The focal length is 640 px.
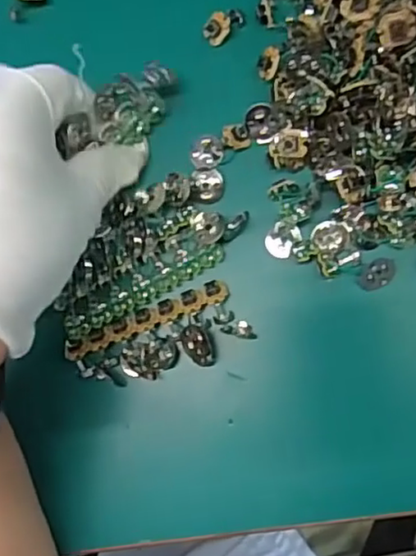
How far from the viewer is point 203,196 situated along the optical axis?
0.284 m

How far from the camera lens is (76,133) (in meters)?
0.269

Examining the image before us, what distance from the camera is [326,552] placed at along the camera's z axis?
0.360 m

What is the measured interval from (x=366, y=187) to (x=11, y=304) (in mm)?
151

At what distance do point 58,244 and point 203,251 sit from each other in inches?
2.91

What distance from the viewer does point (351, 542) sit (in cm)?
35.7

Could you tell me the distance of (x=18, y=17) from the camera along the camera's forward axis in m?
0.308

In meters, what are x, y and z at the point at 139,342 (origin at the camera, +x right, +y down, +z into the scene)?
(-0.030, 0.029, 0.280)

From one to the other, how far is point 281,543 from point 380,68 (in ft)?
0.729

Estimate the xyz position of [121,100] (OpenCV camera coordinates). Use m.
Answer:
(-0.037, -0.075, 0.275)

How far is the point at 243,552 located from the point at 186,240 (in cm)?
16.9

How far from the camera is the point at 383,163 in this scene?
0.265 meters

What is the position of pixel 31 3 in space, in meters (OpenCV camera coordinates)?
(-0.083, -0.128, 0.307)

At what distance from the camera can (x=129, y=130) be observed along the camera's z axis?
11.26 inches

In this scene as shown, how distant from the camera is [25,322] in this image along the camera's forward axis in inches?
8.28

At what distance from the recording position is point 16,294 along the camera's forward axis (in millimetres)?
205
